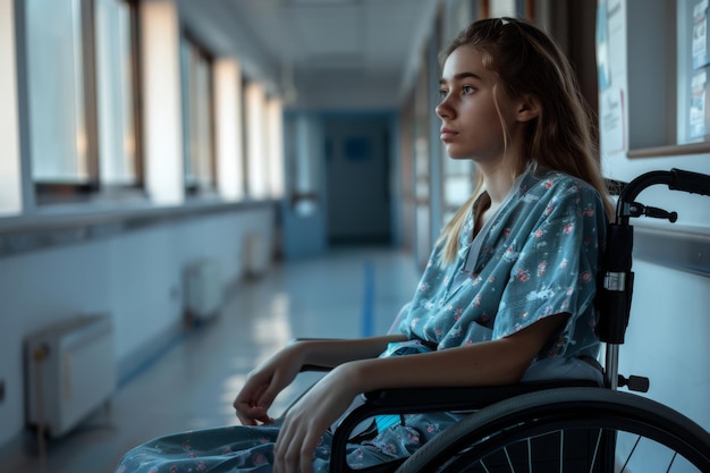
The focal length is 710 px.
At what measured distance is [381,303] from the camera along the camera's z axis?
6246mm

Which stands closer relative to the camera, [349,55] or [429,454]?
[429,454]

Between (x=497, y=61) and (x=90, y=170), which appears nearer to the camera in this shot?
(x=497, y=61)

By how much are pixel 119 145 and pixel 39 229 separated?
2184mm

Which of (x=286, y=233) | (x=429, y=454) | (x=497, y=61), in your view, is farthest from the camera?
(x=286, y=233)

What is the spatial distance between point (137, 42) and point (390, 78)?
729 cm

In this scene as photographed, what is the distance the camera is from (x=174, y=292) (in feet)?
17.6

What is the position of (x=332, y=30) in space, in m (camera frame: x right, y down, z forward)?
(-0.25, -2.30, 7.97)

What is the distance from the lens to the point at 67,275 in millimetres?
3363

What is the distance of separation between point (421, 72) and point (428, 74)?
1.22m

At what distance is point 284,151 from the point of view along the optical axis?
12000mm

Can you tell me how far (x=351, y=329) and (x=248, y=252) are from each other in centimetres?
396

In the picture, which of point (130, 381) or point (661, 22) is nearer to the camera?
point (661, 22)

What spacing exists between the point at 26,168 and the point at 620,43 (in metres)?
2.37

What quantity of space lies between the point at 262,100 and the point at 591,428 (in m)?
10.1

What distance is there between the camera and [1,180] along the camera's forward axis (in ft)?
9.70

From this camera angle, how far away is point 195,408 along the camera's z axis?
130 inches

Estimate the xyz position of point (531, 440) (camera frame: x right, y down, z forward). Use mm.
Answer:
(269, 311, 1088)

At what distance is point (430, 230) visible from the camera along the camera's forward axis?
7094mm

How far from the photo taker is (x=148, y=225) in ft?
15.1

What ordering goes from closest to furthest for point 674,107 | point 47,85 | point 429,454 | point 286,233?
point 429,454 → point 674,107 → point 47,85 → point 286,233

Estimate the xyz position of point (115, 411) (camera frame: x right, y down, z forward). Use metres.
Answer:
(-1.14, 0.83, 3.39)

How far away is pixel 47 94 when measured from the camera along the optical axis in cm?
365
